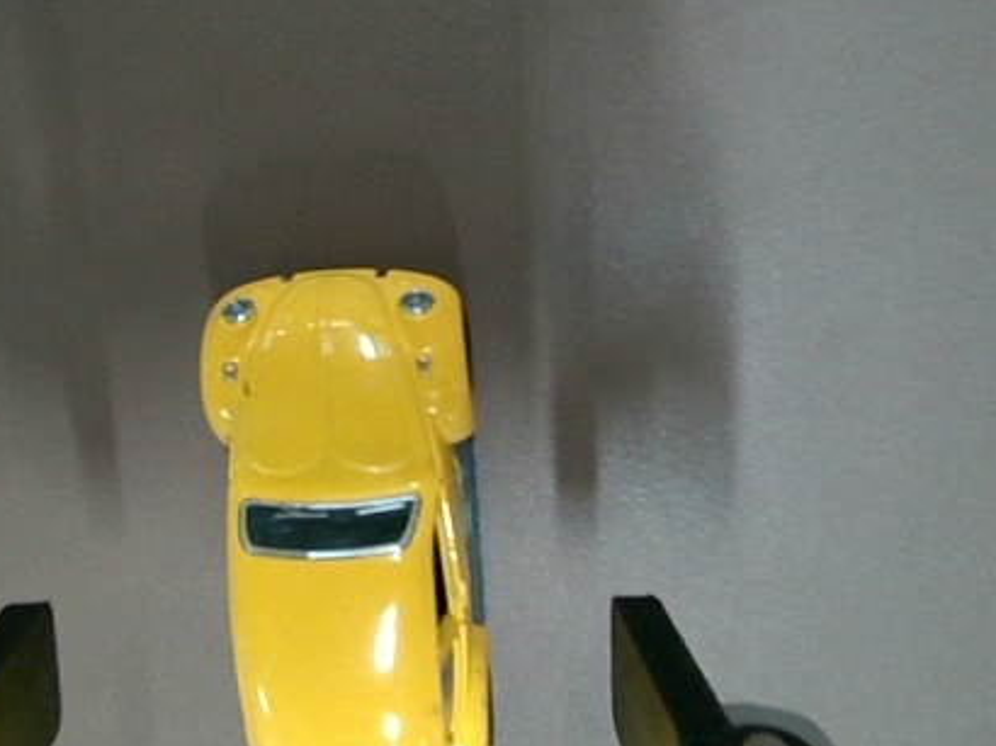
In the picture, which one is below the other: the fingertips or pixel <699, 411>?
the fingertips
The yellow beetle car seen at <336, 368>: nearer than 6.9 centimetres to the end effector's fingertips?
yes
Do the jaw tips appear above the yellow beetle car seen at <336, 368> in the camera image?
no
